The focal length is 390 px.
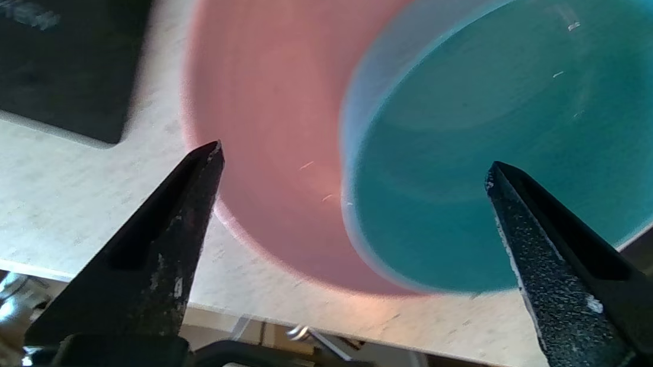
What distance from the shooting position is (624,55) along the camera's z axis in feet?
0.48

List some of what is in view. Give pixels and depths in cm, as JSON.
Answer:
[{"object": "black hob", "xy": [30, 39], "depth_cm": 13.5}, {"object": "teal bowl", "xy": [509, 140], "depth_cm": 17.7}]

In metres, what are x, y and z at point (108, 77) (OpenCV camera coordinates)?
(-0.085, -0.041, 0.148)

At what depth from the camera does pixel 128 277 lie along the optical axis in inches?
3.19

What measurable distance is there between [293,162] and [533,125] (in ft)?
0.36

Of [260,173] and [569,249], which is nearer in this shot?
[569,249]

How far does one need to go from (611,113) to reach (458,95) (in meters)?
0.06

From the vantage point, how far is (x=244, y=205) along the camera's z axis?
178 mm

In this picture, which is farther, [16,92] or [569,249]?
[16,92]

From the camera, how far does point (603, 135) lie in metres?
0.16

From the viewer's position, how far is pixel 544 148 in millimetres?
175

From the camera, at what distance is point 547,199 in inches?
4.13

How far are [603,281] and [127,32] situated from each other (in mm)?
165

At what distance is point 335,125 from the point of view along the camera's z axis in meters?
0.17

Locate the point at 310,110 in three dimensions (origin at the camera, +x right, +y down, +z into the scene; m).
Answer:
(-0.007, -0.032, 0.171)

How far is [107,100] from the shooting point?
15.3 centimetres

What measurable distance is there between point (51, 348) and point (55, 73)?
0.385 feet
